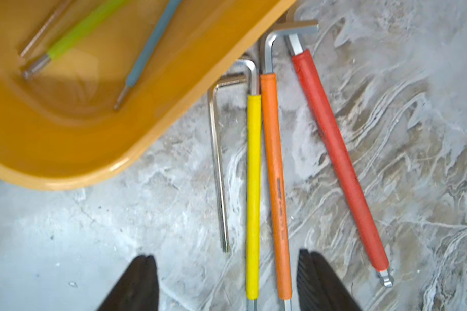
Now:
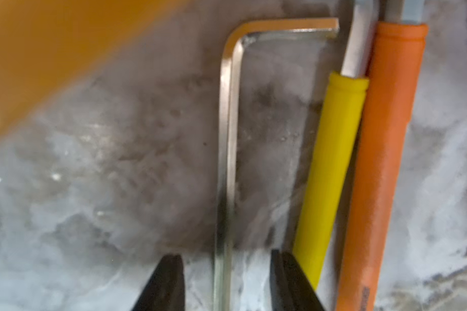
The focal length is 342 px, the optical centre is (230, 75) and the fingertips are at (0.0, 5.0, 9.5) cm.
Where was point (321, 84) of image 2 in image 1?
[245, 100]
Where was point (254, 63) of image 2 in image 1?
[220, 95]
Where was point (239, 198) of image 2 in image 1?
[221, 151]
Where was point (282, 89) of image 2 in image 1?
[231, 104]
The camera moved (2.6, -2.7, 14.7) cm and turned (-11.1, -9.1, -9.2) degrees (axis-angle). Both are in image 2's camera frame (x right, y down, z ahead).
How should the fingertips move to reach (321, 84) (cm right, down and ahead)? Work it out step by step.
Same point in image 1: (245, 100)
Lens distortion: small
Corrected for the turn = (245, 100) rotated by (11.1, 9.1, 9.2) degrees = (301, 40)
Shift in y = 40 - 84 = -44 px
Pixels from centre = 40 - 75 = -35 px
Depth = (focal length * move down - pixels from centre * move ahead) / shift = (342 * (-2.7) - (-35) * 14.7) / (-44) = (-923.4 - (-514.5)) / (-44) = -408.9 / (-44) = 9.3 cm
Right of the camera = (x - centre x) * depth / focal length = (321 - 230) * 9.3 / 342 = 2.5 cm
Down from the camera = (y - centre y) * depth / focal length = (84 - 75) * 9.3 / 342 = 0.2 cm
Offset = (right, down, depth) - fingertips = (2.5, 0.2, 9.3) - (0.0, 5.0, 9.5) = (2.5, -4.8, -0.2) cm
Between the fingers? no
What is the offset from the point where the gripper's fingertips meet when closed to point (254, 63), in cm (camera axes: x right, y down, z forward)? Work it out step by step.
Same point in image 1: (220, 95)
Lens distortion: small
Corrected for the turn = (220, 95) rotated by (11.1, 9.1, 9.2) degrees = (277, 31)
Shift in y = 31 - 63 = -32 px
Pixels from centre = 31 - 75 = -44 px
Depth = (focal length * move down - pixels from centre * move ahead) / shift = (342 * (-2.7) - (-44) * 14.7) / (-32) = (-923.4 - (-646.8)) / (-32) = -276.6 / (-32) = 8.6 cm
Right of the camera = (x - centre x) * depth / focal length = (254 - 230) * 8.6 / 342 = 0.6 cm
Down from the camera = (y - centre y) * depth / focal length = (63 - 75) * 8.6 / 342 = -0.3 cm
Offset = (right, down, depth) - fingertips = (0.6, -0.3, 8.6) - (0.0, 5.0, 9.5) = (0.6, -5.3, -0.9) cm
Between the fingers? no
